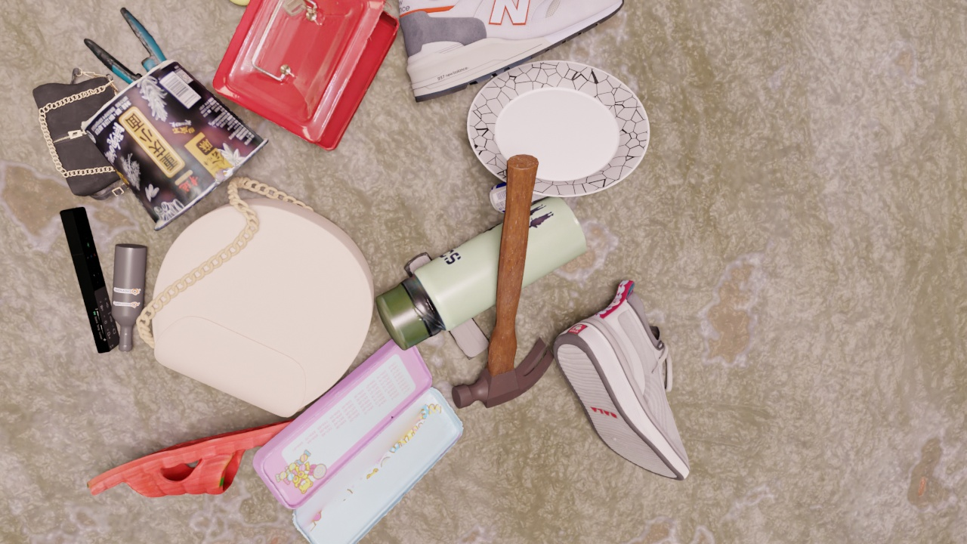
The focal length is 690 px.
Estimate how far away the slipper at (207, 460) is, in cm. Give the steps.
Edges: (89, 488), (290, 421)
Actual span parallel to the image plane ≈ 22.6 cm
Span in pixels = √((290 − 89)² + (488 − 421)²) = 212 px
Distance = focal length × actual span ÷ span in pixels = 690 × 22.6 ÷ 212 = 73.6 cm
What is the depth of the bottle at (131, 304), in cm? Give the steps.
Edges: (131, 243), (124, 351)
Actual span parallel to the image plane ≈ 11.3 cm
Span in pixels = √((131 − 124)² + (351 − 243)²) = 108 px
Distance = focal length × actual span ÷ span in pixels = 690 × 11.3 ÷ 108 = 72.2 cm
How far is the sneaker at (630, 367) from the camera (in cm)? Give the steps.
Edges: (593, 314), (681, 480)
Actual span parallel to the image plane ≈ 22.2 cm
Span in pixels = √((681 − 593)² + (480 − 314)²) = 188 px
Distance = focal length × actual span ÷ span in pixels = 690 × 22.2 ÷ 188 = 81.5 cm
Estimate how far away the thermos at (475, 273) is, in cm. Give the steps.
Edges: (385, 328), (578, 220)
Actual span parallel to the image plane ≈ 23.9 cm
Span in pixels = √((578 − 385)² + (328 − 220)²) = 221 px
Distance = focal length × actual span ÷ span in pixels = 690 × 23.9 ÷ 221 = 74.6 cm
